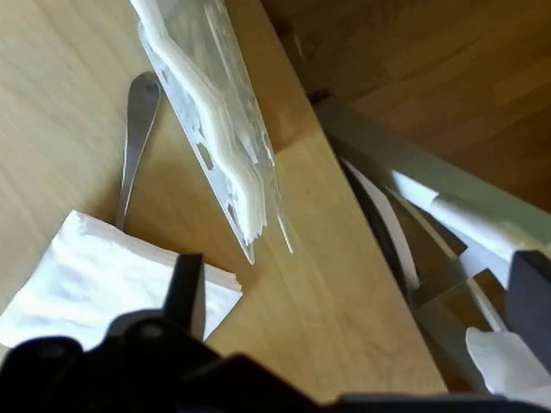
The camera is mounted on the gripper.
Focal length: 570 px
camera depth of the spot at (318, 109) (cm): 72
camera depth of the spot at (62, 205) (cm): 48
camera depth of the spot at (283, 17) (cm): 117
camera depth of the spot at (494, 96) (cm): 131
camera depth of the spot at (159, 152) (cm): 47
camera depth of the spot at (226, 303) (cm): 53
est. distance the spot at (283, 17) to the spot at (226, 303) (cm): 81
